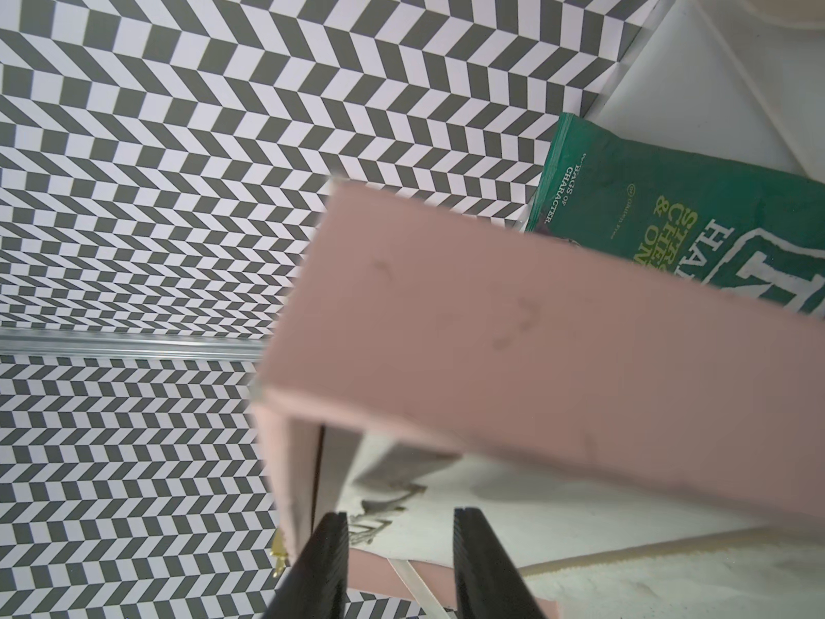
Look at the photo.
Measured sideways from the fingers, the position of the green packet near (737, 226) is 18.8 centimeters right.
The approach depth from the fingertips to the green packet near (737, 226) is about 12.2 centimeters.
